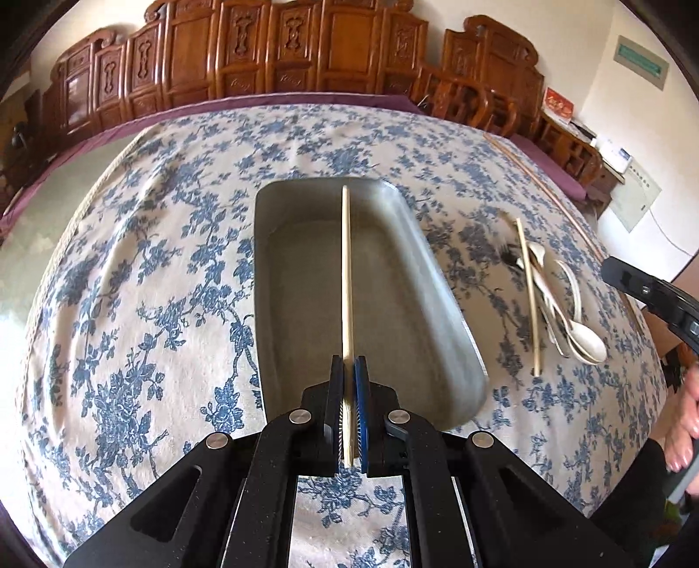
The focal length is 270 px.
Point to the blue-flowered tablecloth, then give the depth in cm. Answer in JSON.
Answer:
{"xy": [153, 271], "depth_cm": 20.4}

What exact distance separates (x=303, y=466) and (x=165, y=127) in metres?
0.650

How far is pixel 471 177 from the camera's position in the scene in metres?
0.380

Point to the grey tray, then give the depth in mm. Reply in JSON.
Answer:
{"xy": [420, 280], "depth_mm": 203}

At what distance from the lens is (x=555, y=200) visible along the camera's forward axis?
0.428 metres

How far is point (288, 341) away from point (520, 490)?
169 millimetres

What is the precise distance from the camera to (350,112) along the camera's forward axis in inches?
18.59

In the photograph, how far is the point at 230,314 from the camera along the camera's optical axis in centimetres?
19.5

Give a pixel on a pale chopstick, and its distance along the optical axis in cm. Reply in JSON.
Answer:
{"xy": [531, 297], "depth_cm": 23.9}

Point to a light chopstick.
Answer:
(346, 271)

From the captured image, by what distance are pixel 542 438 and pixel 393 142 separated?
1.536 feet

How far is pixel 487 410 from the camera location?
17.8 cm

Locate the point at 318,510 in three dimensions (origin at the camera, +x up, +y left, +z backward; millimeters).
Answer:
(-133, 19, -128)

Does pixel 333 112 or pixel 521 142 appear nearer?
pixel 333 112

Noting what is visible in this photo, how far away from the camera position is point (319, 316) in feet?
0.671

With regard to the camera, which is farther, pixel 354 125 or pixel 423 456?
pixel 354 125

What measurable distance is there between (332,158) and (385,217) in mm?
164

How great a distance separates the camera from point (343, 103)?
0.813m

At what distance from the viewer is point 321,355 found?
0.188 m

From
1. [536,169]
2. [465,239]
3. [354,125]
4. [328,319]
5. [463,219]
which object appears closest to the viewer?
[328,319]

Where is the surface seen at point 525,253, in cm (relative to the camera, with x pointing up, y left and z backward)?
(5.0, -20.1, -25.6)
